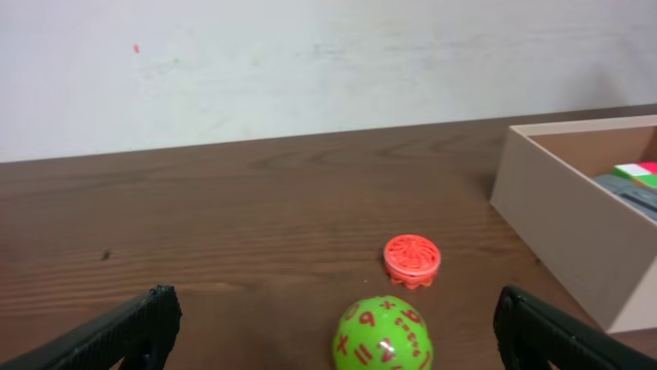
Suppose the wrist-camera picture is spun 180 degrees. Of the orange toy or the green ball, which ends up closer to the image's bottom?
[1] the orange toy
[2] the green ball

[1]

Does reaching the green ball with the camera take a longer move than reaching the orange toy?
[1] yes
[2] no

[2]

